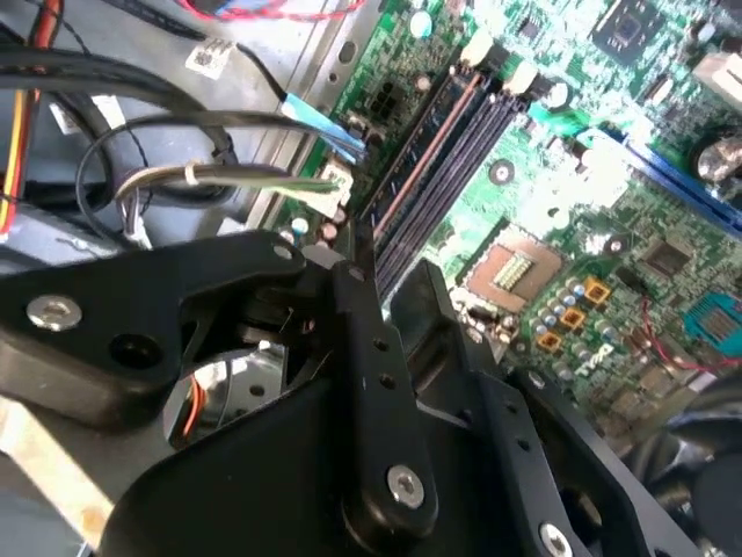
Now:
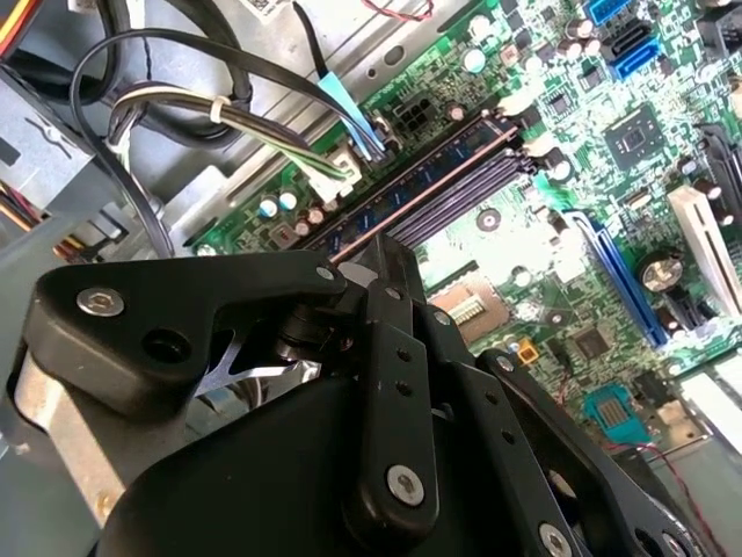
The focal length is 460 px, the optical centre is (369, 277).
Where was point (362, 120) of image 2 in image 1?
[333, 127]
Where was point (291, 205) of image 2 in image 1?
[305, 229]
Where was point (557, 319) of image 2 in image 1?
[616, 247]
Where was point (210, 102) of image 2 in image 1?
[183, 169]
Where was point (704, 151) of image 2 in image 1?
[719, 6]
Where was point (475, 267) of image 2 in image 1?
[507, 223]
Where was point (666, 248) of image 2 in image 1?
[714, 130]
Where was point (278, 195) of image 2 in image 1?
[290, 223]
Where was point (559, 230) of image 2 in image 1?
[580, 155]
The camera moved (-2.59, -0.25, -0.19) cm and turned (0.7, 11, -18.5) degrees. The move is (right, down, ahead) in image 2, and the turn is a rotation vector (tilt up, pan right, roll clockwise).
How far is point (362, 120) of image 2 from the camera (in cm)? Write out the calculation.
Match in image 1: (333, 127)
Lens distortion: small
Corrected for the turn = (333, 127) rotated by (-0.7, -11, 18.5) degrees = (294, 112)
Shift in x = 294 - 362 = -68 px
Pixels from centre = 294 - 369 = -75 px
Depth = (focal length * move right - pixels from centre * move ahead) / shift = (460 * (-2.59) - (-75) * (-0.19)) / (-68) = (-1191.4 - 14.25) / (-68) = -1205.65 / (-68) = 17.7 cm
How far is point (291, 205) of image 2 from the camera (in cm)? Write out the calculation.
Match in image 1: (305, 229)
Lens distortion: small
Corrected for the turn = (305, 229) rotated by (-0.7, -11, 18.5) degrees = (232, 200)
Shift in x = 232 - 291 = -59 px
Pixels from centre = 232 - 369 = -137 px
Depth = (focal length * move right - pixels from centre * move ahead) / shift = (460 * (-2.59) - (-137) * (-0.19)) / (-59) = (-1191.4 - 26.03) / (-59) = -1217.43 / (-59) = 20.6 cm
